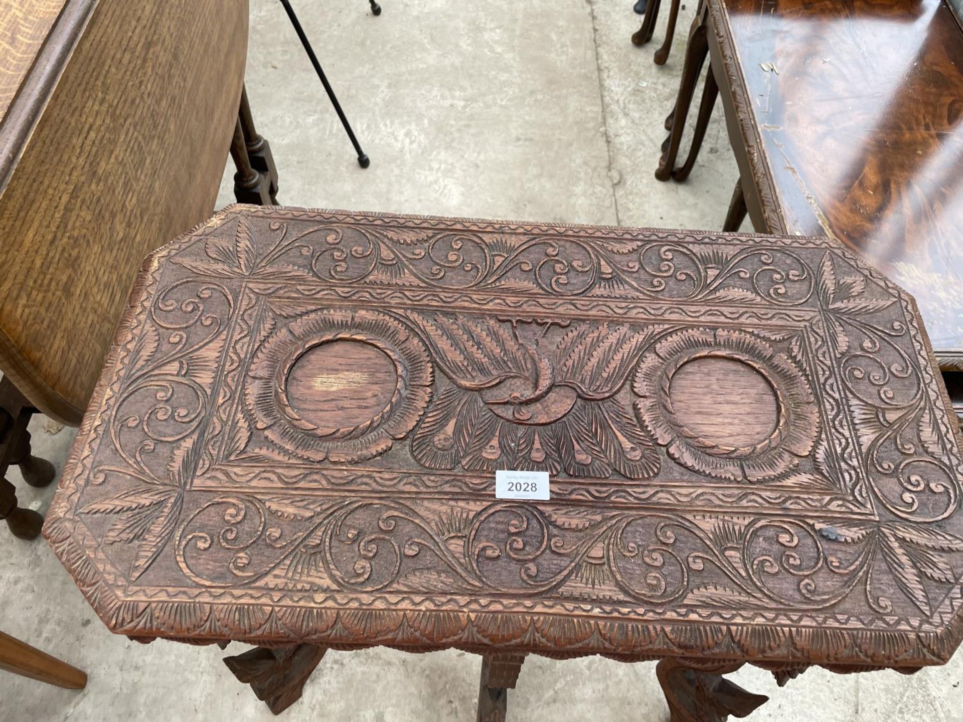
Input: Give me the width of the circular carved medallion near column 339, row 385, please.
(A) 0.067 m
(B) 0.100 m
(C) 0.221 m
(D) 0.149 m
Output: D
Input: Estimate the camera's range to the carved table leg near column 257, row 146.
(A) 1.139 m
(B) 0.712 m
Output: A
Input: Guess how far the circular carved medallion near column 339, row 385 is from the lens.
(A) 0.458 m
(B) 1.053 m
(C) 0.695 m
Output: C
